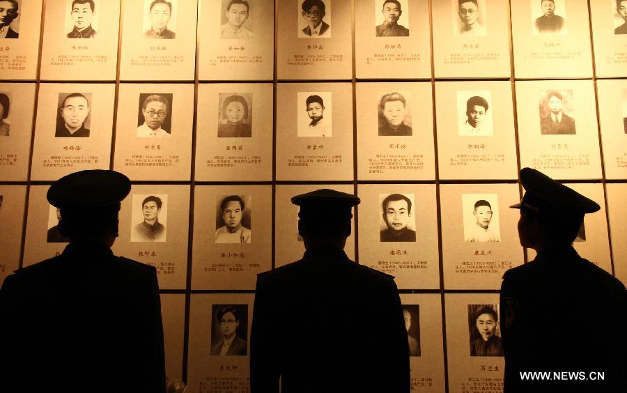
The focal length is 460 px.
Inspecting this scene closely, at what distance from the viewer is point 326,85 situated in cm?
321

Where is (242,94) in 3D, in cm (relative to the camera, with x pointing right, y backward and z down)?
(-49, -320, -70)

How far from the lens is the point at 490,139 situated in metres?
3.15

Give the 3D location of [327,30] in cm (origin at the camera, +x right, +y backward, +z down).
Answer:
(10, -328, -117)

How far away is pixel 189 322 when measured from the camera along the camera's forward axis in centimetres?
296

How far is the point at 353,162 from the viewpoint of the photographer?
3.12 meters

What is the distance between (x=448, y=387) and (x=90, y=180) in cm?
237

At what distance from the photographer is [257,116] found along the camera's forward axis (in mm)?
3178

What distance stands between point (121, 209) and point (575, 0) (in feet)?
11.4

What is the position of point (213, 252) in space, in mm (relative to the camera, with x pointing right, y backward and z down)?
(-652, -3029, 366)

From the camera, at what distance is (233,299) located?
2.98 metres

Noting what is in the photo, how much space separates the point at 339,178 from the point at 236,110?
0.85m

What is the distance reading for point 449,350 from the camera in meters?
2.92

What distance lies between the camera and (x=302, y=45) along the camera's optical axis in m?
3.26

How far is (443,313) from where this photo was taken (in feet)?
9.72

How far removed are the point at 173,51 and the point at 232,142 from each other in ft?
2.59

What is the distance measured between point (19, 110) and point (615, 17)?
4207 mm

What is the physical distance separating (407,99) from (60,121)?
2.39 meters
